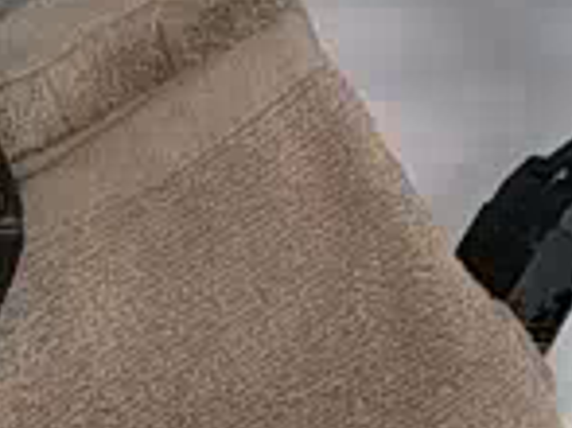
Between point 352,79 and point 130,52, what's the distance?
(a) 0.099 m (b) 0.052 m (c) 0.190 m (d) 0.027 m
-> a
How much further from the lens than point 503,340 is point 445,103?
(a) 0.043 m (b) 0.137 m (c) 0.093 m (d) 0.063 m
-> c
At what distance from the camera does point 531,250 appear?
(a) 0.875 m (b) 0.224 m (c) 1.730 m (d) 0.443 m
-> b
Identify the one closer to the camera: point 352,79 or point 130,52.
(a) point 130,52 (b) point 352,79
-> a
How far back from the lens is point 184,83?
(a) 0.139 m (b) 0.356 m (c) 0.222 m (d) 0.570 m
-> c
